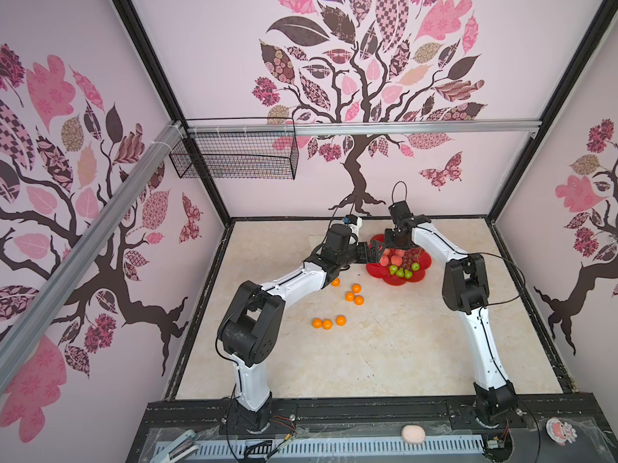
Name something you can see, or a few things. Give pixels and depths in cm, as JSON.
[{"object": "black wire basket", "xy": [194, 156], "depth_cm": 98.3}]
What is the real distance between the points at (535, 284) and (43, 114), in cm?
141.7
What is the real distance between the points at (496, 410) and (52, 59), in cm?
117.9
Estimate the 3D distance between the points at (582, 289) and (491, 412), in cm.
45.5
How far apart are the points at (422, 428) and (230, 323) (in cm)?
56.4
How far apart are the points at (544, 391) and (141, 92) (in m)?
1.429
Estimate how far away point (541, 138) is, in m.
0.957
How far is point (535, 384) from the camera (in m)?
0.810
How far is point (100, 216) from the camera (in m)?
0.620
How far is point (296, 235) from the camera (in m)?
1.186
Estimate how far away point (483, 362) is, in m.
0.662
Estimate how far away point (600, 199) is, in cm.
75.1
